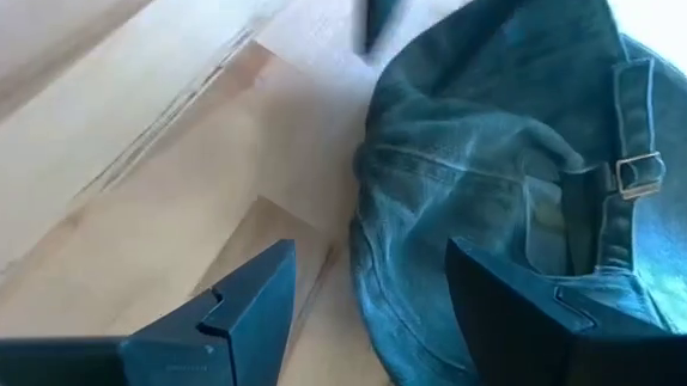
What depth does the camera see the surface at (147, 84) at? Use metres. About 0.157 m from the camera.
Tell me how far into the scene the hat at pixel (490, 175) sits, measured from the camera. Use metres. About 0.162 m from the camera.
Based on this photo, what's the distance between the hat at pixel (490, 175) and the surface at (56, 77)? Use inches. roughly 6.9 in
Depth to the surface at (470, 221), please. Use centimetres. Maybe 15.5 cm.
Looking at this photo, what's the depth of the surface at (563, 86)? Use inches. 6.3 in from the camera.
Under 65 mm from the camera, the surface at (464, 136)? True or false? false
